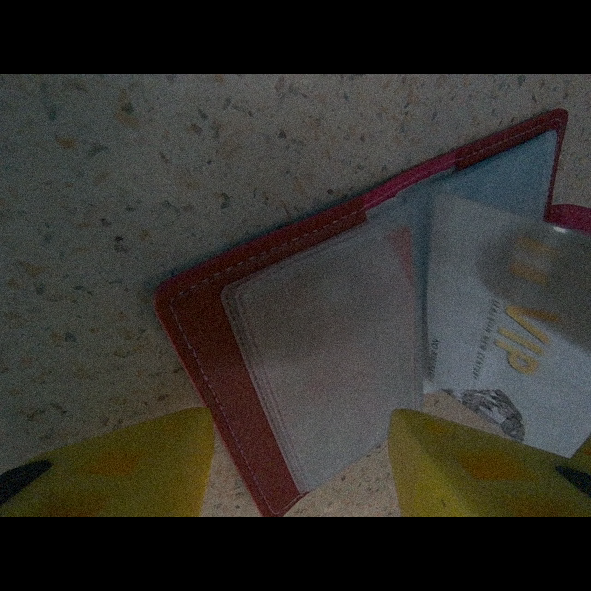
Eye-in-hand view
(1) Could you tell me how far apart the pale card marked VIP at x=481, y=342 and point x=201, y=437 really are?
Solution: Roughly 0.090 m
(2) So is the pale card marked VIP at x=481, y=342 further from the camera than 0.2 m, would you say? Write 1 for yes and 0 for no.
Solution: 0
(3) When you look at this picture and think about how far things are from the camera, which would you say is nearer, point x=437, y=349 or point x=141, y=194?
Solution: Point x=141, y=194
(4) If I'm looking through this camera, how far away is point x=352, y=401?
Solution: Roughly 0.122 m
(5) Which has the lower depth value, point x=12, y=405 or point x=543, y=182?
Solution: Point x=12, y=405
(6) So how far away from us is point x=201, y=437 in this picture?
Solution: Roughly 0.083 m
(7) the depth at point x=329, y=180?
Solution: Roughly 0.094 m
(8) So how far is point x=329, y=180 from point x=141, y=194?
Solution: Roughly 0.047 m
